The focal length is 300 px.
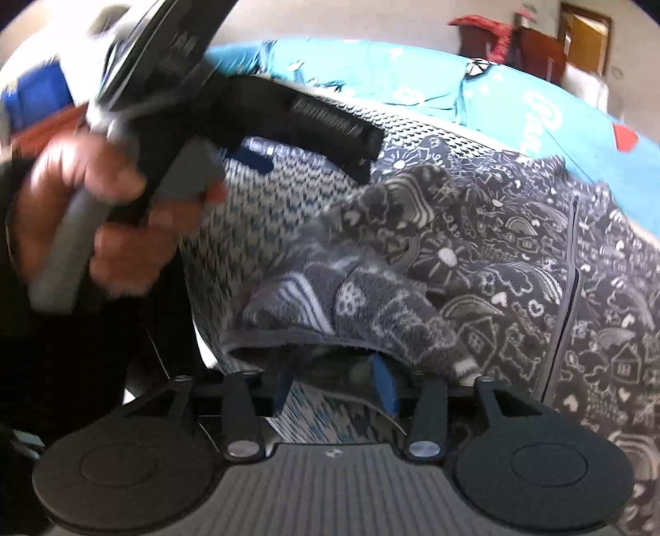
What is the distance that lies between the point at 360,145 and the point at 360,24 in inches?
66.78

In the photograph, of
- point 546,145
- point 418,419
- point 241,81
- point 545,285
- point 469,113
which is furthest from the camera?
point 469,113

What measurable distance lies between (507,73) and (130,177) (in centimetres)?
65.0

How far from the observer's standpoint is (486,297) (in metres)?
0.189

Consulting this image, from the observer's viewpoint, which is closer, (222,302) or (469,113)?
(222,302)

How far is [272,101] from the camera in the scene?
11.8cm

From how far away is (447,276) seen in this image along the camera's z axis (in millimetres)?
204

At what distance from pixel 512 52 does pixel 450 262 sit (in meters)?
1.670

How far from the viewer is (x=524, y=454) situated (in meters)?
0.047

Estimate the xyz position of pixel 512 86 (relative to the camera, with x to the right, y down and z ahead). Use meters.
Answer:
(0.344, -0.384, 0.420)

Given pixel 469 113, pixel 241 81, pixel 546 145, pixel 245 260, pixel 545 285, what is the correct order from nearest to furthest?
pixel 241 81, pixel 545 285, pixel 245 260, pixel 546 145, pixel 469 113

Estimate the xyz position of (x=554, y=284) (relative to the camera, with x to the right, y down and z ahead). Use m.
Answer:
(0.177, -0.002, 0.199)

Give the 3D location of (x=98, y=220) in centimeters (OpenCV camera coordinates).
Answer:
(-10.8, -3.0, 10.9)

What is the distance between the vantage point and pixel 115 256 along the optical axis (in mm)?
118

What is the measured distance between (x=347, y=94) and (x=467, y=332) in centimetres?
71.1

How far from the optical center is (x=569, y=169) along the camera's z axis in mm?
395

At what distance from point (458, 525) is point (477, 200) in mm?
331

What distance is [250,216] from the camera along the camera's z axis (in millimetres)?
290

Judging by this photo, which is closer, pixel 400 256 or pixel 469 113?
pixel 400 256

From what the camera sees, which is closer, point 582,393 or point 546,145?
point 582,393

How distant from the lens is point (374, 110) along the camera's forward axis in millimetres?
589

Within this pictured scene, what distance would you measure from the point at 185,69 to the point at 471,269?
217 mm

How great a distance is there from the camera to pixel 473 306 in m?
0.184
